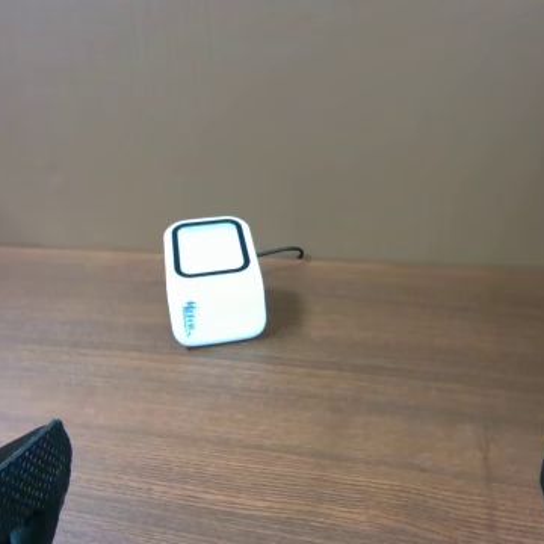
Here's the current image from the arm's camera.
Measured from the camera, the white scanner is 18.2 inches away.
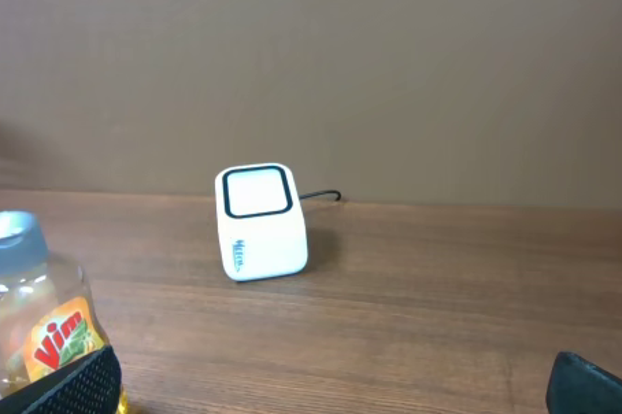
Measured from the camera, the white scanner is 18.4 inches away.
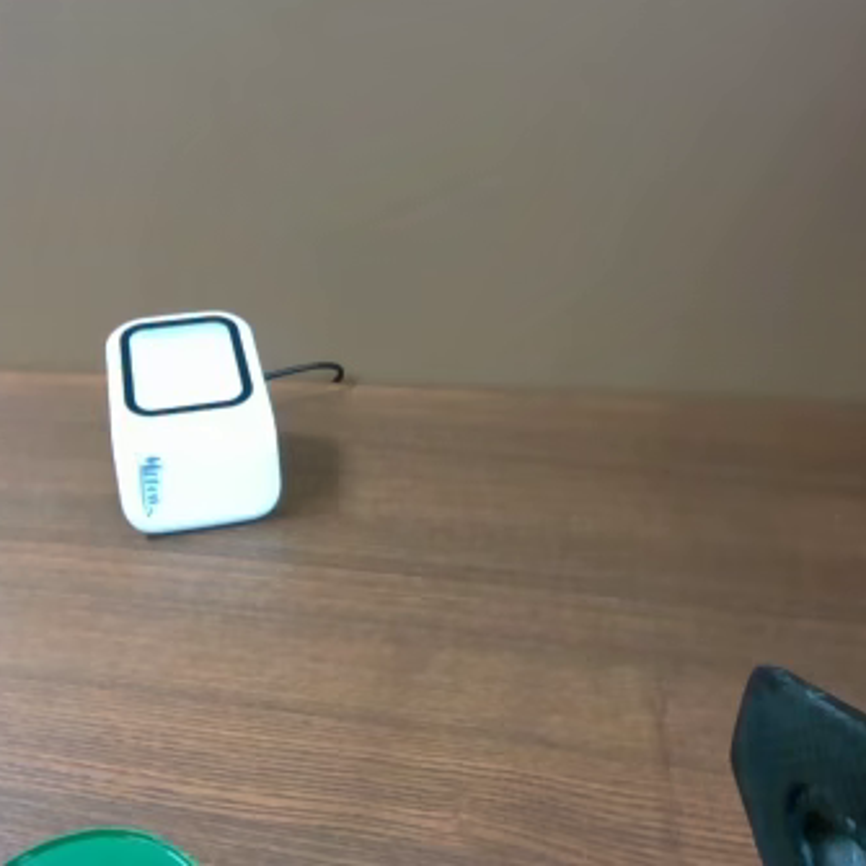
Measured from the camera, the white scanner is 18.5 inches away.
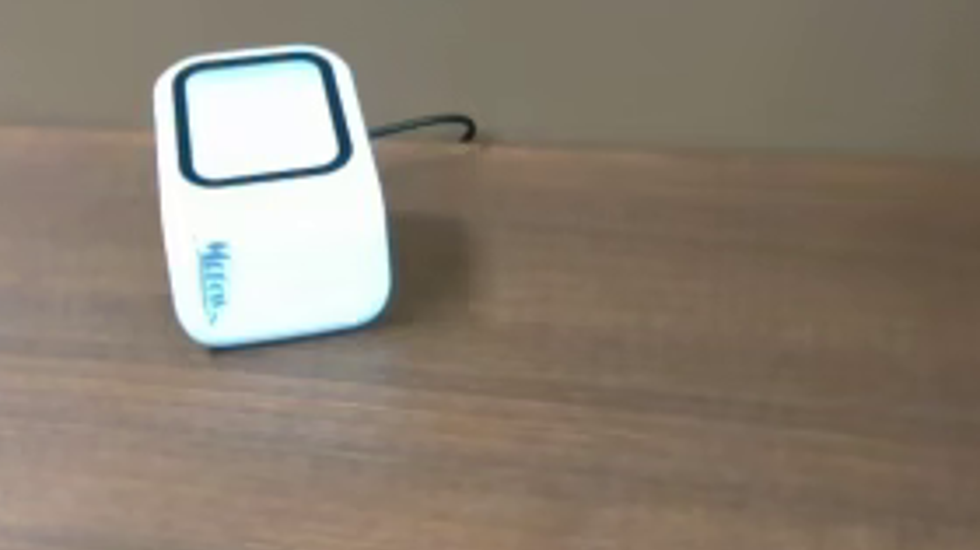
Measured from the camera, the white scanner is 18.4 inches away.
